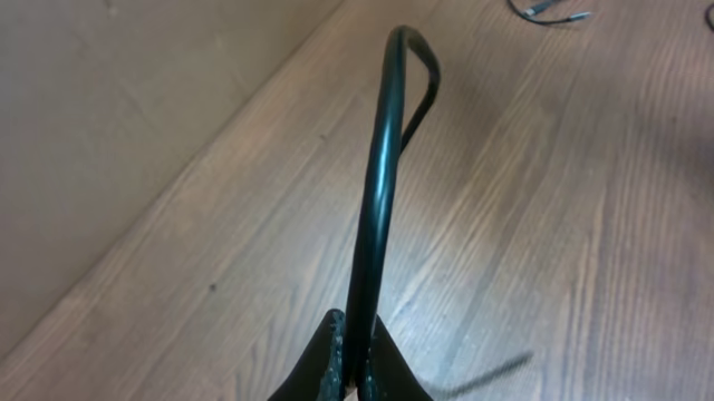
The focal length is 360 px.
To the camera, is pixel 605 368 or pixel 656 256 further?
pixel 656 256

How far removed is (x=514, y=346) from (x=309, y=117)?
0.428m

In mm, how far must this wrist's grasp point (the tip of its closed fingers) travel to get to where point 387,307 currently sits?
348

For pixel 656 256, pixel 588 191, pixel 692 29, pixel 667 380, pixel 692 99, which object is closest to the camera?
pixel 667 380

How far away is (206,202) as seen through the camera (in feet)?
1.715

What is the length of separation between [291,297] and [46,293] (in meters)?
0.312

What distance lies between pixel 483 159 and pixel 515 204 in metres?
0.079

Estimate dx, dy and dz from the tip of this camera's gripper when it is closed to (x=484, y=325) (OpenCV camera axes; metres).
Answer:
(0.144, 0.108, 0.314)

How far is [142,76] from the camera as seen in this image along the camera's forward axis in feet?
1.453

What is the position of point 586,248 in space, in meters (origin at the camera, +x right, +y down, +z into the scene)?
(0.279, 0.059, 0.440)

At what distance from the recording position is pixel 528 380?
0.380m

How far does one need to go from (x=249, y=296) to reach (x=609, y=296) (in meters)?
0.425

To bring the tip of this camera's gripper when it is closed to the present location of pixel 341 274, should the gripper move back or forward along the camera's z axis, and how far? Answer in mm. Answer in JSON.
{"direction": "forward", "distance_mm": 358}

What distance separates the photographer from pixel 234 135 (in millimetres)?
577

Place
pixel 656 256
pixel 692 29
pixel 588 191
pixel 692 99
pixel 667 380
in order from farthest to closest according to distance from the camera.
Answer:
pixel 692 29
pixel 692 99
pixel 588 191
pixel 656 256
pixel 667 380

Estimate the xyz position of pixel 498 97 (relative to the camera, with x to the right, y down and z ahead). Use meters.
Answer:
(0.219, -0.163, 0.566)

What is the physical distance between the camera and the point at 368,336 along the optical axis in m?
0.076

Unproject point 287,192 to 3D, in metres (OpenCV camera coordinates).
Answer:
(-0.101, -0.013, 0.517)

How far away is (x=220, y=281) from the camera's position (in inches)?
18.22

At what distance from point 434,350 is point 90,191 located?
0.457 meters

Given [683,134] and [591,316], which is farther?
[683,134]

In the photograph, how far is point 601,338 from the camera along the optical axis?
1.286 ft

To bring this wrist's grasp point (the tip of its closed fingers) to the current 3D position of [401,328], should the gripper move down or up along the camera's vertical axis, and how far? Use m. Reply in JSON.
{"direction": "down", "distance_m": 0.112}

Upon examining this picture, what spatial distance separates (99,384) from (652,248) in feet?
2.207

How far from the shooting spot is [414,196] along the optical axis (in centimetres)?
49.6

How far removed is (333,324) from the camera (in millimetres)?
82

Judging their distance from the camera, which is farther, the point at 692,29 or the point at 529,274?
the point at 692,29
